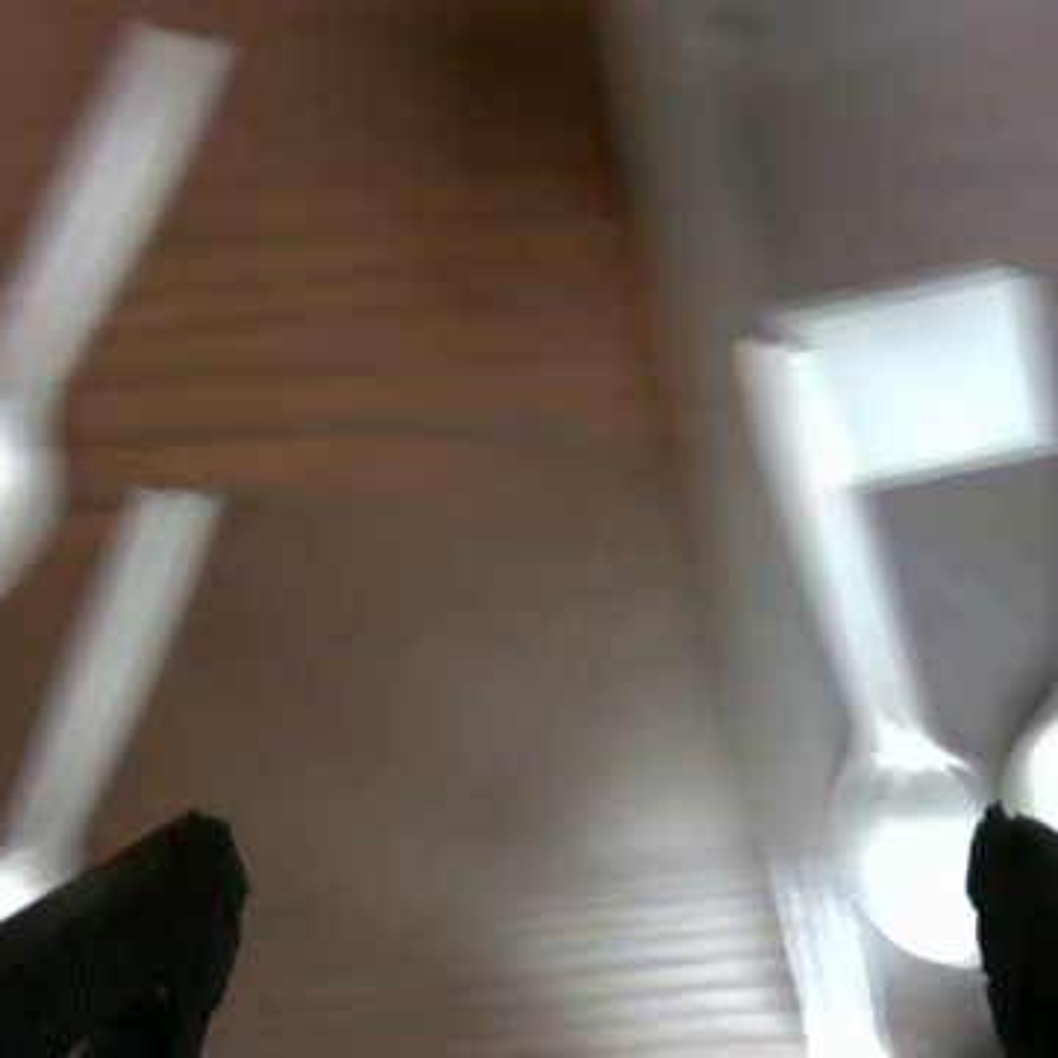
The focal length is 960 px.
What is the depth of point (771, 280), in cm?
23.5
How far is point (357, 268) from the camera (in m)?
0.24
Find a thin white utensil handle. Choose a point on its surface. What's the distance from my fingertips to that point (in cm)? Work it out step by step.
Where the fingertips would meet: pixel (585, 868), depth ≈ 9.5 cm
Thin white utensil handle: pixel (148, 119), depth ≈ 23.4 cm
Forward = object depth − fingertip depth = 23.4 − 9.5 = 13.9 cm
Right of the fingertips ≈ -10.9 cm
Down from the fingertips ≈ -13.6 cm
Straight-line distance = √(forward² + right² + down²) = √(13.9² + (-10.9)² + (-13.6)²) = 22.3 cm
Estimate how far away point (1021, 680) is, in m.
0.24
